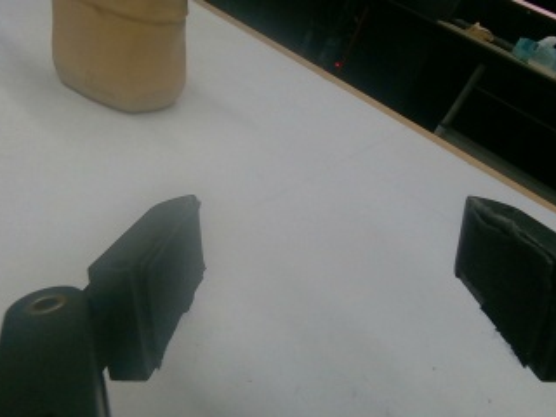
the point at (504, 40) depth: 1260 mm.
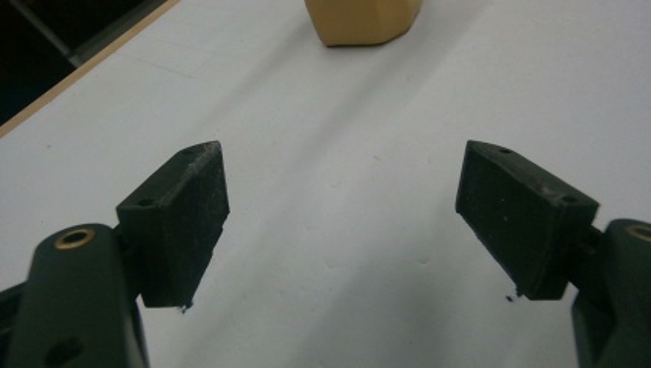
the point at (307, 181) depth: 166 mm.
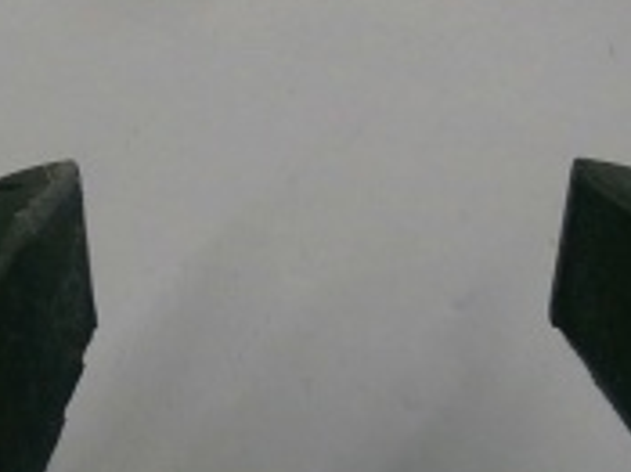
the point at (466, 135) depth: 188 mm.
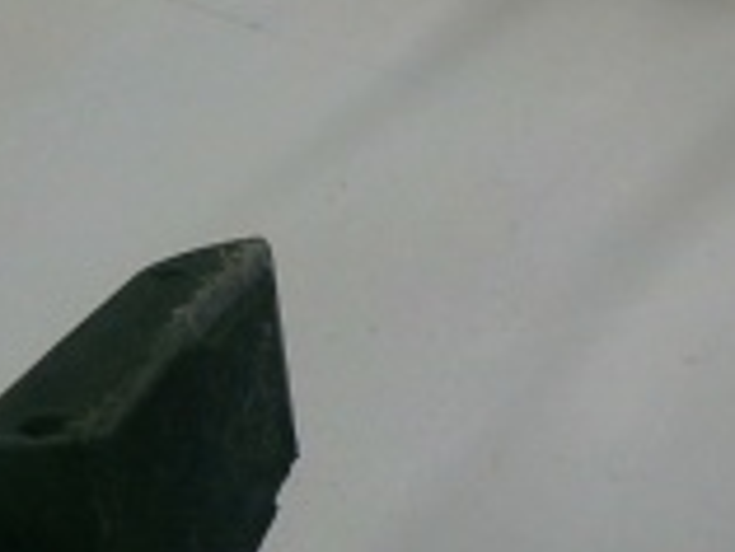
the point at (110, 156) depth: 281 mm.
